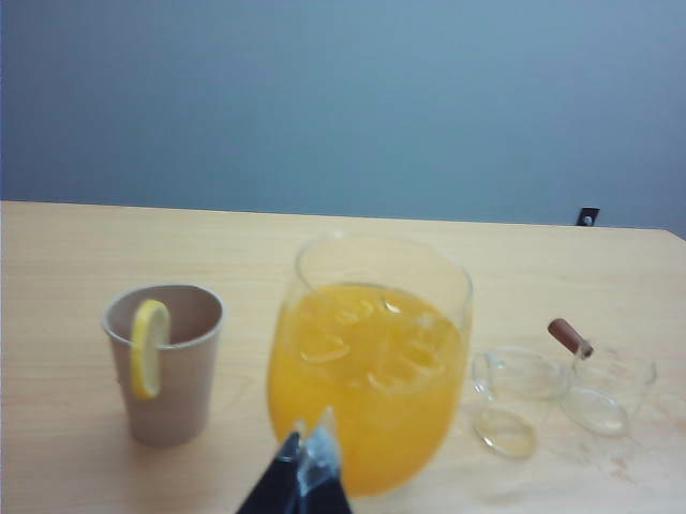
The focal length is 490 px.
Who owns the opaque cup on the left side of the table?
The photo can't show who owns that cup.
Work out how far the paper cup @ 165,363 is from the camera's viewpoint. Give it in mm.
287
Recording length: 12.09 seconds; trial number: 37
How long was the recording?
12.09 seconds
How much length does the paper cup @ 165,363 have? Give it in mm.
108
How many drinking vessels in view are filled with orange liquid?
Just one
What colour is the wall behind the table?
The wall is a greyish blue.
